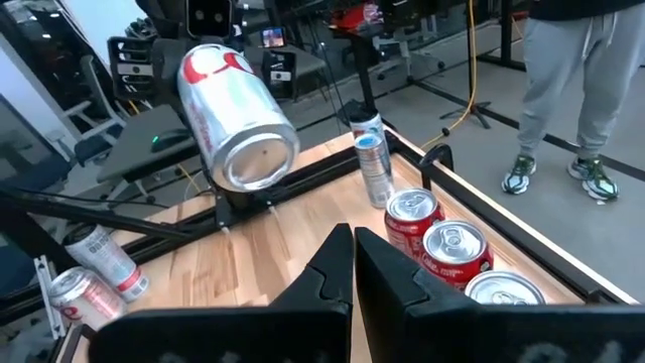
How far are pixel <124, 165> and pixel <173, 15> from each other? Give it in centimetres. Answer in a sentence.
The distance is about 81.3 cm.

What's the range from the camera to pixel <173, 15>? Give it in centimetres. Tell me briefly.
35.2 cm.

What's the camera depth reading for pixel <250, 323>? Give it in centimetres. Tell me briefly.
Approximately 3.4 cm.

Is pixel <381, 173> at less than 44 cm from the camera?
no

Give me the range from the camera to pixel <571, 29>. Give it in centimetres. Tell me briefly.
About 125.6 cm from the camera.

